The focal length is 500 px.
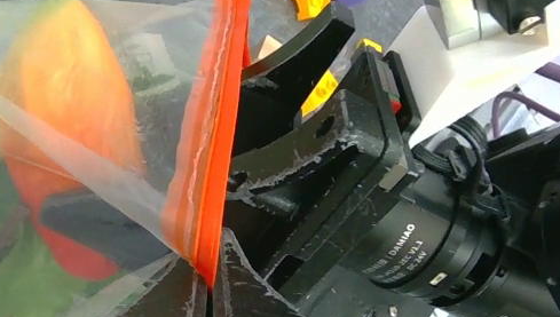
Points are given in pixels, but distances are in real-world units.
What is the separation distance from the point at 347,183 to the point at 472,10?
0.187ft

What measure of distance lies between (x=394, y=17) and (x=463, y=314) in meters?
0.487

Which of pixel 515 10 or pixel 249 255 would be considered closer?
pixel 515 10

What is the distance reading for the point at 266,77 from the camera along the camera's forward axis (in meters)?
0.204

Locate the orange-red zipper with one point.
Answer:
(212, 118)

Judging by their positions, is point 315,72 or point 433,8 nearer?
point 433,8

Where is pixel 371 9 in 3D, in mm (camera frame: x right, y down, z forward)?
(104, -174, 604)

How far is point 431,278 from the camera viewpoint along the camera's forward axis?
18.9 cm

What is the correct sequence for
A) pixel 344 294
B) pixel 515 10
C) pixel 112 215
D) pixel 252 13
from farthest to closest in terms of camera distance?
1. pixel 252 13
2. pixel 344 294
3. pixel 112 215
4. pixel 515 10

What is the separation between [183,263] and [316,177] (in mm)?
52

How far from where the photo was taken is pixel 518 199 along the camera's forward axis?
0.655ft

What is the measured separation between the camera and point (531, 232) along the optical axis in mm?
180

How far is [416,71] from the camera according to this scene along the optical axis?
0.169m

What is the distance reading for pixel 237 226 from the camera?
163 millimetres

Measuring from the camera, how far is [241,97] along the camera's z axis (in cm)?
20.8

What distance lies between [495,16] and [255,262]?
101 mm

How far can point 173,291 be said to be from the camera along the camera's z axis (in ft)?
0.305

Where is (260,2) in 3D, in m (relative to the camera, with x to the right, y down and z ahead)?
(-0.021, -0.154, 0.497)
